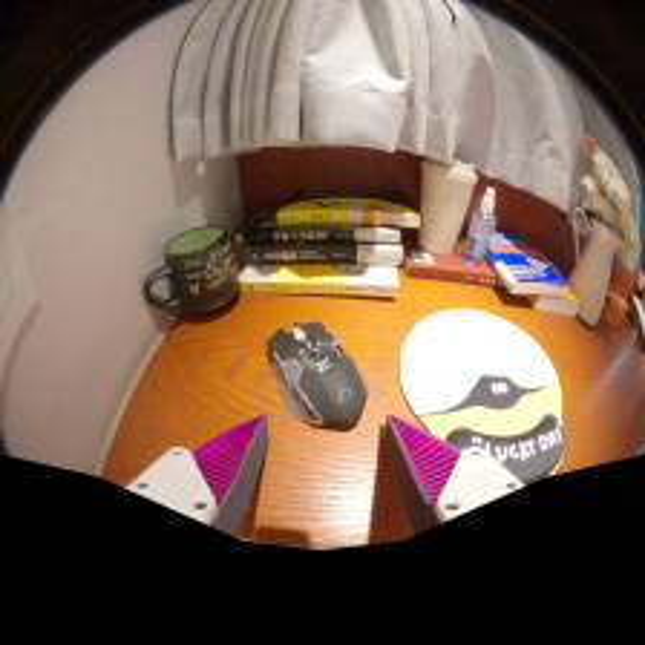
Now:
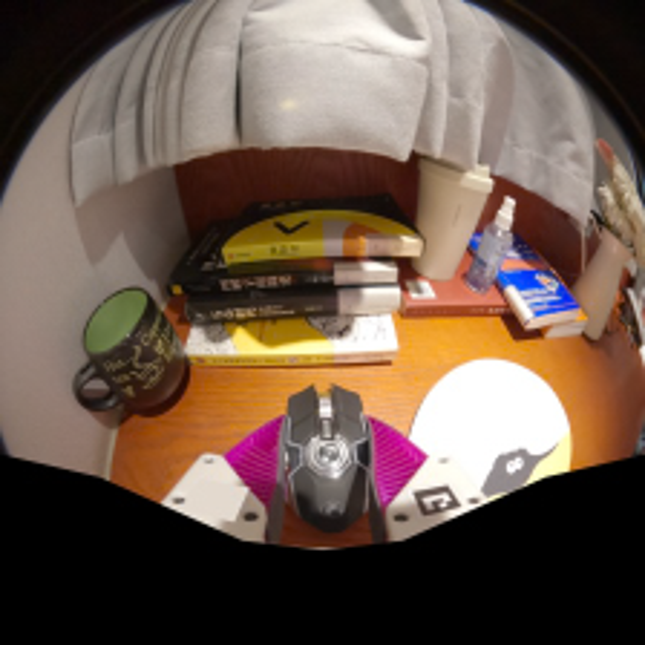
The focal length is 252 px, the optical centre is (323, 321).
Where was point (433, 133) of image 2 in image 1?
[417, 139]
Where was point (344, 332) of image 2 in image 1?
[359, 273]
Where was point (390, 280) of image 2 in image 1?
[394, 240]
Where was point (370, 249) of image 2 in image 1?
[381, 219]
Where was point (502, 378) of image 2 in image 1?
[487, 324]
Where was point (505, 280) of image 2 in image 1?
[494, 257]
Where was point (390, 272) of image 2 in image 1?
[394, 234]
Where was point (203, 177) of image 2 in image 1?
[260, 168]
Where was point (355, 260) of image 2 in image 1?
[371, 226]
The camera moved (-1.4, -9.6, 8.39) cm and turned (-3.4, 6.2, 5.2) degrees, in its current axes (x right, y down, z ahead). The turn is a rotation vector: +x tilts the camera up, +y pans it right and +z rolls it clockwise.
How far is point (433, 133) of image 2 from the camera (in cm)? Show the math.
Same point in image 1: (417, 139)
Lens distortion: too large to triangulate
Depth by eye ≈ 12.7 cm
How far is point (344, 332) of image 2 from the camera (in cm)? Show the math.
Same point in image 1: (359, 273)
Lens distortion: small
Without the rotation = (359, 273) rotated by (3.4, -6.2, -5.2) degrees = (327, 256)
Disparity in y = 256 - 332 = -76 px
Pixels from centre = 256 - 321 = -65 px
Depth = (focal length · move down - pixels from centre · move ahead) / disparity = (252 · (-9.6) - (-65) · 8.39) / (-76) = (-2419.2 - (-545.35)) / (-76) = -1873.85 / (-76) = 24.7 cm
